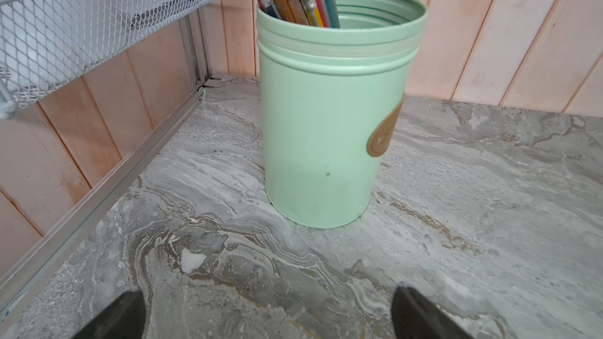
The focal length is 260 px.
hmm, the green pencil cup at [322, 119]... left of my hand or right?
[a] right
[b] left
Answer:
a
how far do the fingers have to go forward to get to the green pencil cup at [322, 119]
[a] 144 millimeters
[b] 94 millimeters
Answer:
b
